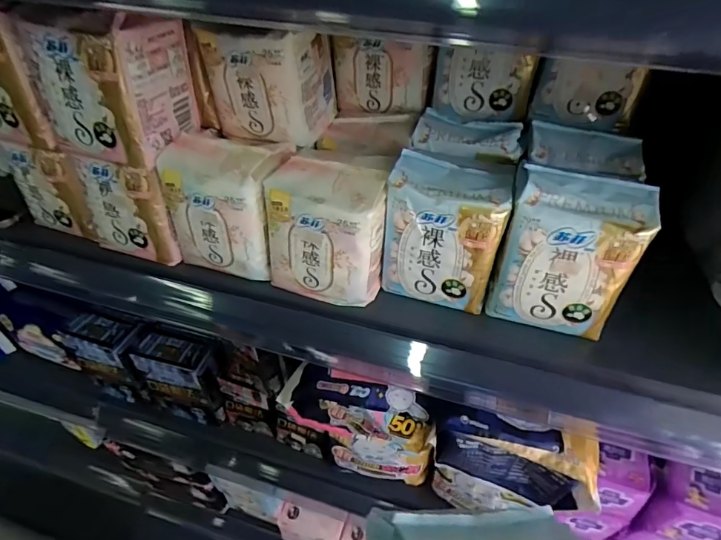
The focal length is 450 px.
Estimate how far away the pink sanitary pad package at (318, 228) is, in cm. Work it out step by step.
Edges: (325, 152), (325, 303)
Actual span ≈ 13.4 cm
Span in pixels = 303 - 152 = 151 px
Depth = focal length * actual span / span in pixels = 450 * 13.4 / 151 = 39.9 cm
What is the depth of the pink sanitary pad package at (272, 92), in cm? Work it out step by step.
Edges: (208, 83), (334, 83)
Actual span ≈ 12.3 cm
Span in pixels = 334 - 208 = 126 px
Depth = focal length * actual span / span in pixels = 450 * 12.3 / 126 = 43.9 cm
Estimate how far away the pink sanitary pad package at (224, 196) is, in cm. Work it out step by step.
Edges: (228, 139), (204, 267)
Actual span ≈ 12.7 cm
Span in pixels = sqrt((228 - 204)^2 + (267 - 139)^2) = 130 px
Depth = focal length * actual span / span in pixels = 450 * 12.7 / 130 = 44.0 cm
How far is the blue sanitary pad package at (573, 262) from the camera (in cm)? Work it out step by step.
Edges: (595, 176), (557, 332)
Actual span ≈ 13.0 cm
Span in pixels = sqrt((595 - 557)^2 + (332 - 176)^2) = 161 px
Depth = focal length * actual span / span in pixels = 450 * 13.0 / 161 = 36.3 cm
